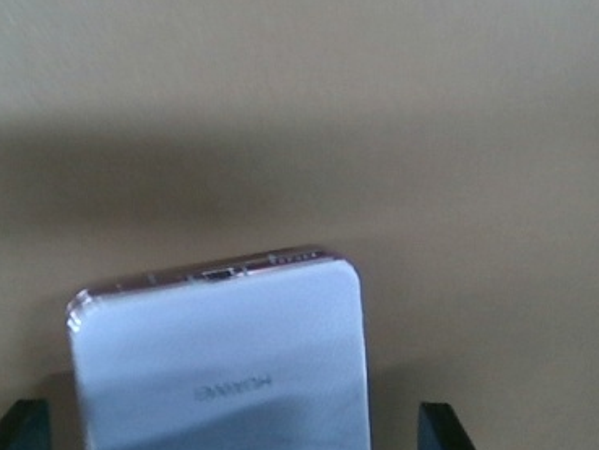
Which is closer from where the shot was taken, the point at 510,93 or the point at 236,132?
the point at 236,132

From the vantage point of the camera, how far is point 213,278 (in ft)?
0.490

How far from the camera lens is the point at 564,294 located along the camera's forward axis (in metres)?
0.219

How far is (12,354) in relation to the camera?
15.8 cm

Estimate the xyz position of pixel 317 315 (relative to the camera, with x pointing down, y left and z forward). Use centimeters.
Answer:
(2.2, -0.4, 15.6)

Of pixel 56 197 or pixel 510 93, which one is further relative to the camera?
pixel 510 93

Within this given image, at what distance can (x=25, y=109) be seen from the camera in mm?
146

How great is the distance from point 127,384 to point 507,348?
0.129 m

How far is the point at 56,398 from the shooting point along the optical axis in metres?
0.163

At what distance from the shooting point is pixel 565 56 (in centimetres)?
19.8

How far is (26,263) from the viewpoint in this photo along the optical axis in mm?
154

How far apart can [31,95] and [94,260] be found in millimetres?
44

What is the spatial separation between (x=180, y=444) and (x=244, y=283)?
0.132ft

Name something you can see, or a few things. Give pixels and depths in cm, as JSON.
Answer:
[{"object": "lavender phone", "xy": [223, 410], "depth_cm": 15.1}]

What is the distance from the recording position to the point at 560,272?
216 millimetres

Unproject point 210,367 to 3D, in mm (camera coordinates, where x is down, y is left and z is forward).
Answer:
(33, 21, 148)

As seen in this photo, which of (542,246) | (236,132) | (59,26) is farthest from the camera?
(542,246)

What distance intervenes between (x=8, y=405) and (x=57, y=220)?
0.160 ft
